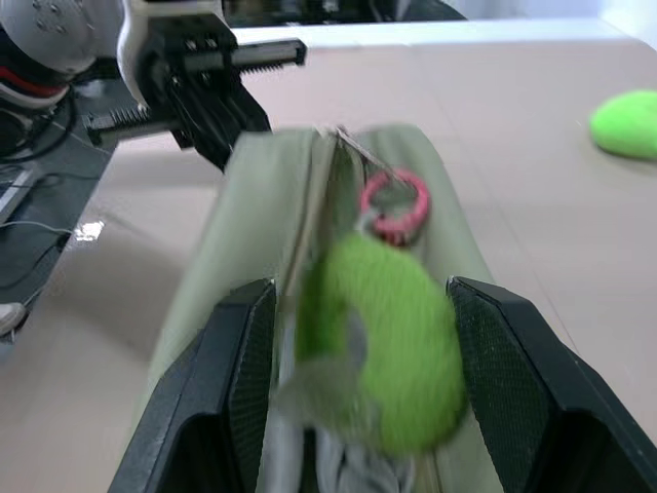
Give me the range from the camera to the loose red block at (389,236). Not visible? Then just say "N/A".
N/A

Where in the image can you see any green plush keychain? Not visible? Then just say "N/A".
(385,340)

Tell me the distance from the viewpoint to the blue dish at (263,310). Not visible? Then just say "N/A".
N/A

